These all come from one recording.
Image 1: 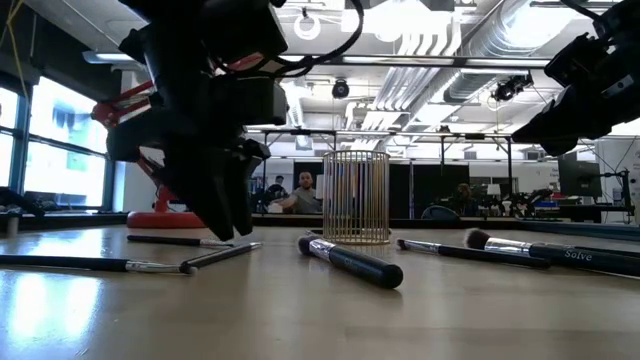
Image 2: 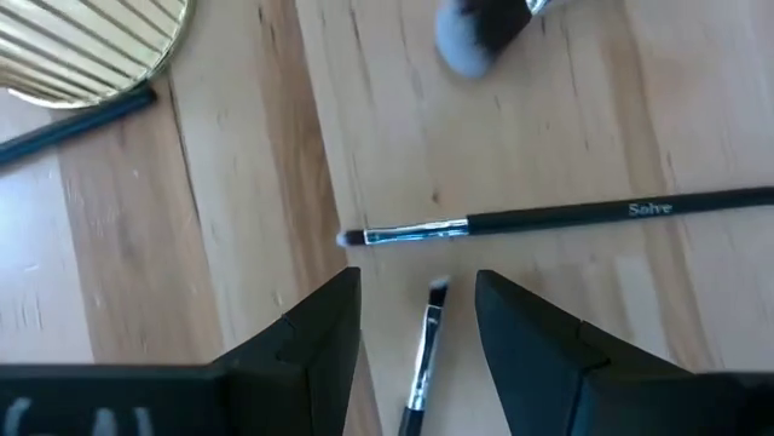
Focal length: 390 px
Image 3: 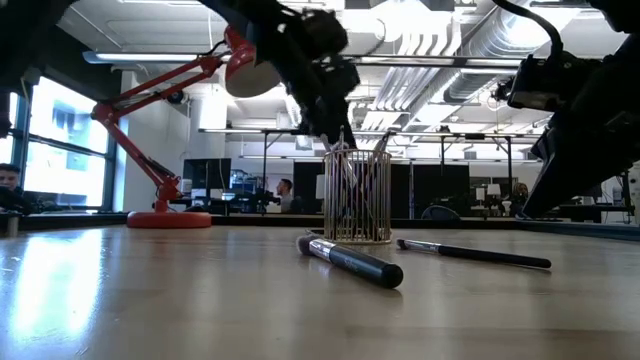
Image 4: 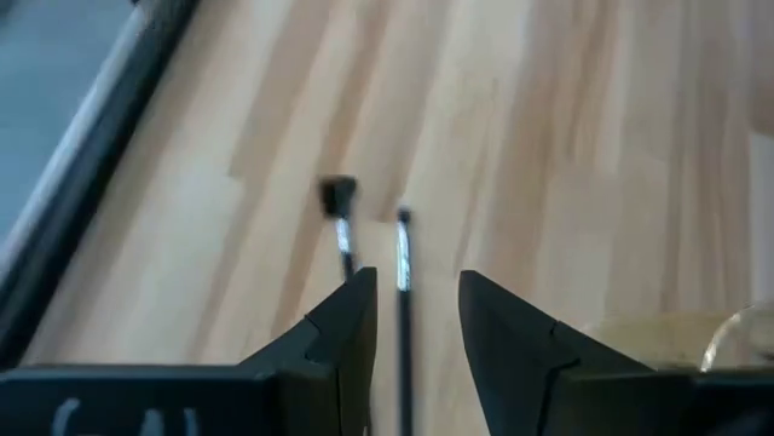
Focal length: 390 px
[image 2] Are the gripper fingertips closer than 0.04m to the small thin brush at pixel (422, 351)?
Yes.

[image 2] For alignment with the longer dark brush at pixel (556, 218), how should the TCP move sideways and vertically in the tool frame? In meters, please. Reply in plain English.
The lateral and vertical move bringing the gripper in line with the longer dark brush at pixel (556, 218) is 0.037m right and 0.018m up.

